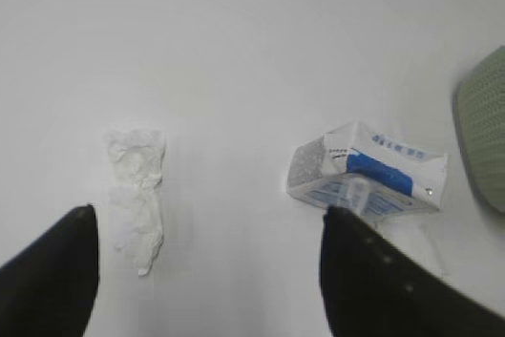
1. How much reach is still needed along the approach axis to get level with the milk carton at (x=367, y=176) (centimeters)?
Around 14.4 cm
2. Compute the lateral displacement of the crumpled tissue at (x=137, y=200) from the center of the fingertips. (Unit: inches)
Left by 2.0 in
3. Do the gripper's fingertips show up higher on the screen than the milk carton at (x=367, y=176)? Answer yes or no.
No
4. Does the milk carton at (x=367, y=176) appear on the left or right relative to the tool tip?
Right
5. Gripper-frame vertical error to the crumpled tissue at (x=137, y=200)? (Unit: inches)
Down by 4.0 in
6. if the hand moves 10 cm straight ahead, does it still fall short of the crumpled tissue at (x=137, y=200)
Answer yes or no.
Yes
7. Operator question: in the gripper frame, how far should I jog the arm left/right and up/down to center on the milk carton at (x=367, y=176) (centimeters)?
Right by 9.3 cm and down by 5.5 cm
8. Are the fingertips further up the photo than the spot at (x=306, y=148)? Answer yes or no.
No
